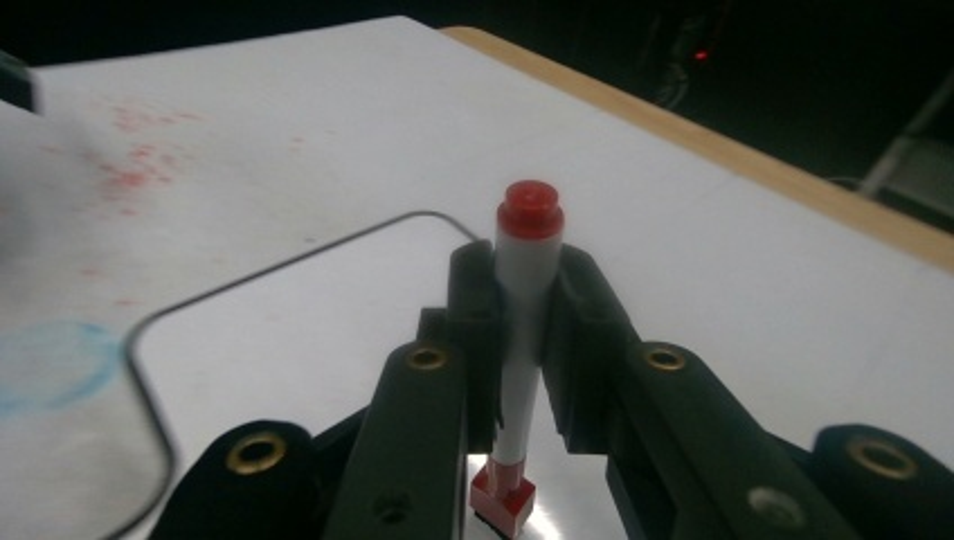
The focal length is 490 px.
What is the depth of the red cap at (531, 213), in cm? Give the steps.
Physical span ≈ 1.0 cm
Endpoints: (531, 181), (531, 239)
Apparent span = 239 - 181 = 58 px
Distance from the camera = focal length × physical span / apparent span = 490 × 1.0 / 58 = 8.4 cm
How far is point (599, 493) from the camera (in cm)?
16.3
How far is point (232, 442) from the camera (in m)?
0.059
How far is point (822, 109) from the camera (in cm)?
140.0
